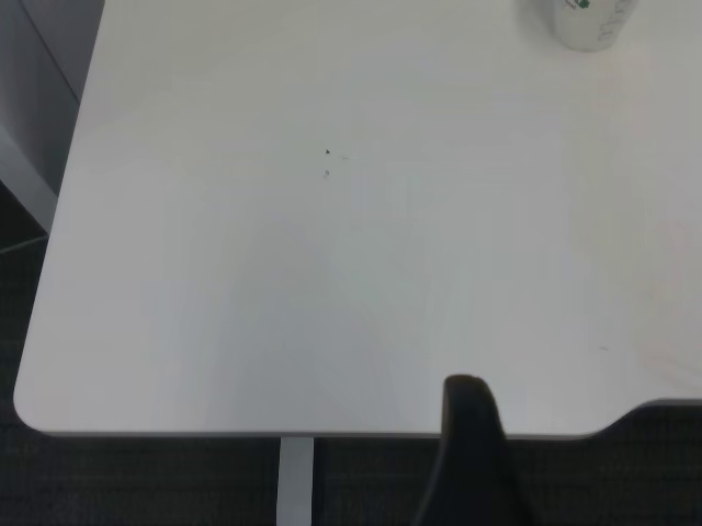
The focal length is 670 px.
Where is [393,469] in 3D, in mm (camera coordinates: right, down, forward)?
(64, 366, 1241)

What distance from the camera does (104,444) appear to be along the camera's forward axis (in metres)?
1.28

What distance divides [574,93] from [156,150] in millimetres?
366

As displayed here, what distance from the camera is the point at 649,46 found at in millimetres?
612

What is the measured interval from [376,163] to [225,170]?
128 mm

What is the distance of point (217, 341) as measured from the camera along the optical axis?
502mm

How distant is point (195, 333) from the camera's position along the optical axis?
0.51m

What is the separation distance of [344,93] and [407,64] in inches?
2.56

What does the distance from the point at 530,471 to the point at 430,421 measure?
4.000ft

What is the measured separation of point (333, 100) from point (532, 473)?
2.926 ft

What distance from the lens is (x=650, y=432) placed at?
125.9cm

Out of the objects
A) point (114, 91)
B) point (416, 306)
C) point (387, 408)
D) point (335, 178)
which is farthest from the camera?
point (114, 91)

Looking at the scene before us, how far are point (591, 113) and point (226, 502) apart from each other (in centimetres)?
96.1

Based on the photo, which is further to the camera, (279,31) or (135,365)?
(279,31)

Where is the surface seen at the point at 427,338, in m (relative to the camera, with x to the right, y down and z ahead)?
(0.051, 0.050, 0.498)

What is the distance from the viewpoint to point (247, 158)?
1.879ft

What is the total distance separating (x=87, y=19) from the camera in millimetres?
707

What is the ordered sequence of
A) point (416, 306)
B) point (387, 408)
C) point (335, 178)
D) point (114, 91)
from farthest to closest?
point (114, 91) → point (335, 178) → point (416, 306) → point (387, 408)

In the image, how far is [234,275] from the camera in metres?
0.53

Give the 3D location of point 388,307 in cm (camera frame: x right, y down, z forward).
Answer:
(2.3, 2.8, 51.0)

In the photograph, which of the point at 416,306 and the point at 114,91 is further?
the point at 114,91

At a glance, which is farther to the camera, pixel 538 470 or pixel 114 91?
pixel 538 470

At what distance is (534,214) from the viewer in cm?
54.2
